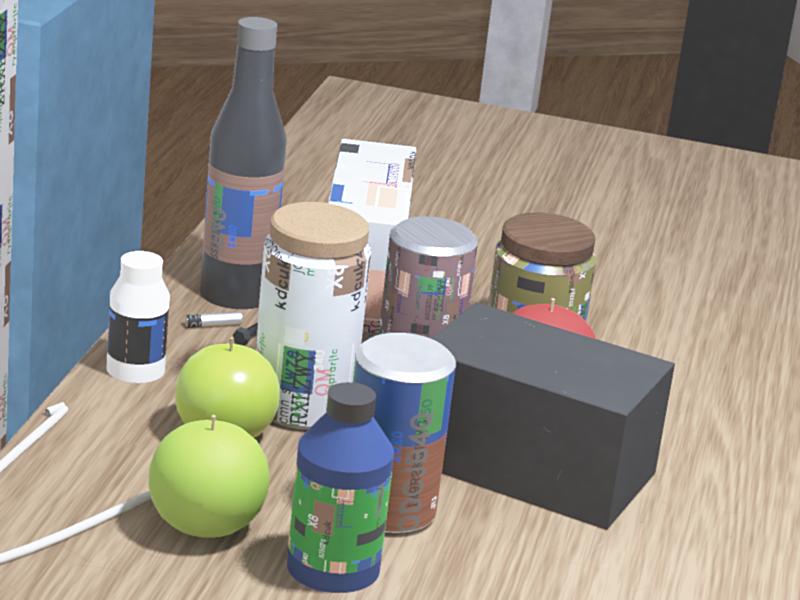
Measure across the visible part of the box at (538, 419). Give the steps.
Real size ~ 12.9 cm
Edge pixels: (514, 498), (566, 330)
Size in pixels = sqrt((566 - 514)**2 + (498 - 330)**2) = 176 px
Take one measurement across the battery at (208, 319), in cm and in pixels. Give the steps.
Real size ~ 4.6 cm
Edge pixels: (185, 321), (242, 318)
Size in pixels = sqrt((242 - 185)**2 + (321 - 318)**2) = 57 px
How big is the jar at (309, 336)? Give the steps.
Real size ~ 16.3 cm
Edge pixels: (302, 428), (321, 202)
Size in pixels = sqrt((321 - 302)**2 + (428 - 202)**2) = 227 px
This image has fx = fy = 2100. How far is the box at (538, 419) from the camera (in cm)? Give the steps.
Depth = focal length * real size / size in pixels = 2100 * 12.9 / 176 = 153.9 cm
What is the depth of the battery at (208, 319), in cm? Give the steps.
Depth = focal length * real size / size in pixels = 2100 * 4.6 / 57 = 169.5 cm
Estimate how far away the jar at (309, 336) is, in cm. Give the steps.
Depth = focal length * real size / size in pixels = 2100 * 16.3 / 227 = 150.8 cm
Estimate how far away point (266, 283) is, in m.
1.49
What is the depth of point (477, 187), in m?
1.98
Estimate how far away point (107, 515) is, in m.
1.38
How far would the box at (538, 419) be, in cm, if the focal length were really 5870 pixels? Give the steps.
Depth = focal length * real size / size in pixels = 5870 * 12.9 / 176 = 430.2 cm
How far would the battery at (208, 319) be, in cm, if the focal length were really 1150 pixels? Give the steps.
Depth = focal length * real size / size in pixels = 1150 * 4.6 / 57 = 92.8 cm
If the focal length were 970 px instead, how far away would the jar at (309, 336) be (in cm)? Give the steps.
Depth = focal length * real size / size in pixels = 970 * 16.3 / 227 = 69.7 cm
